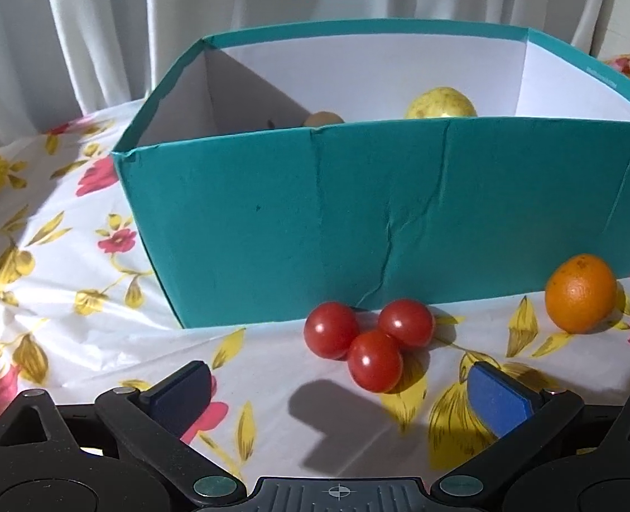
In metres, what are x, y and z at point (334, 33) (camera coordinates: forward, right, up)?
(0.298, 0.014, 0.177)

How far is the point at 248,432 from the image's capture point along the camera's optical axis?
0.559 ft

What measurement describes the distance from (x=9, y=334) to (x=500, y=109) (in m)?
0.436

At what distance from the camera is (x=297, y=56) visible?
1.015ft

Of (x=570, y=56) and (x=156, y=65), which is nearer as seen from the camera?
(x=570, y=56)

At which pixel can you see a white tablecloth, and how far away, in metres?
(58, 253), 0.275 metres

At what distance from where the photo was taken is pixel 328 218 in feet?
0.542

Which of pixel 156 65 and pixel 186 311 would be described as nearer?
pixel 186 311

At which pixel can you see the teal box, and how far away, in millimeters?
[393, 209], 164 millimeters

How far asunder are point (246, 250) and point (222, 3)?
1.258 feet

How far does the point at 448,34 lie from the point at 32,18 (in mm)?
475

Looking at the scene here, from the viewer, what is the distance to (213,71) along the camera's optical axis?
30.8 centimetres

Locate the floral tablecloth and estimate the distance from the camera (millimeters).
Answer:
(58, 287), 248 millimeters

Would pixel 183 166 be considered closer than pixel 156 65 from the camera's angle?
Yes

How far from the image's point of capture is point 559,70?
0.873 ft

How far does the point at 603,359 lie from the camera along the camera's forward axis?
0.174 m

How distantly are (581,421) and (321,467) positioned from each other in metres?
0.112

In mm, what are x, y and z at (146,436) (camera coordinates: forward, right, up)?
(72, -34, -35)

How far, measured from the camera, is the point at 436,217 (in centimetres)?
16.9

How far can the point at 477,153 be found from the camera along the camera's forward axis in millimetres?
148

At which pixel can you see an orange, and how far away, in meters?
[581, 293], 0.171 meters
